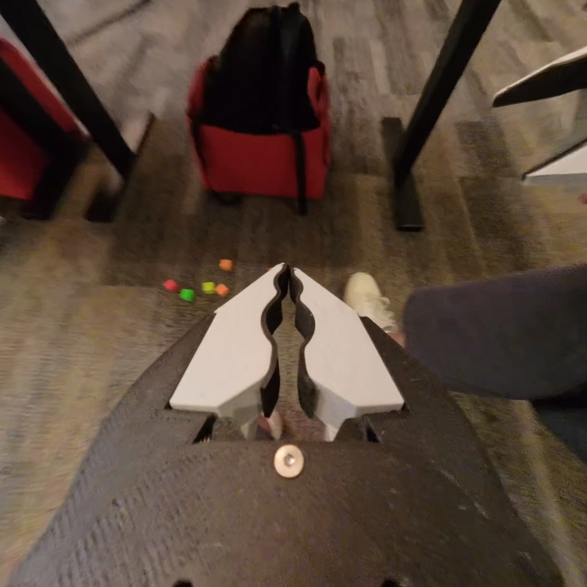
Can you tell how far the surface at (x=206, y=264) is from the camera? 30.5 inches
From the viewpoint of this shot, is the surface at (x=377, y=378) under 4 inches away? yes
I want the one farther from the camera, the surface at (x=428, y=98) or the surface at (x=358, y=177). the surface at (x=358, y=177)
please estimate depth for the surface at (x=256, y=208) 34.1 inches
Tell me the distance between the camera and the surface at (x=299, y=94). 28.8 inches
What's the camera's distance to the surface at (x=3, y=301)? 27.9 inches
